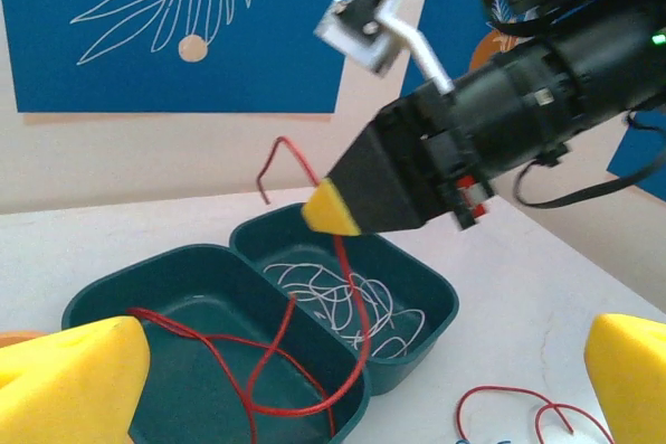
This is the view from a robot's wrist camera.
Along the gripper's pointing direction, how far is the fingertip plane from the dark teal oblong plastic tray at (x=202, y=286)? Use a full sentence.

The remaining forward travel before the fingers are even with the dark teal oblong plastic tray at (x=202, y=286) is 29.5 centimetres.

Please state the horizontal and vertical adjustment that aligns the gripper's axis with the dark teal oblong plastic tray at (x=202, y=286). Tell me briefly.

You'd move 16.8 centimetres left and 23.4 centimetres down.

